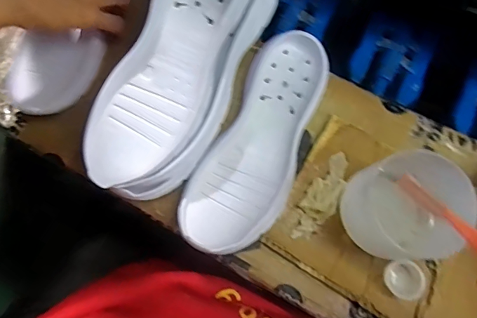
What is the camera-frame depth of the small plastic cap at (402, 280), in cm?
42.3
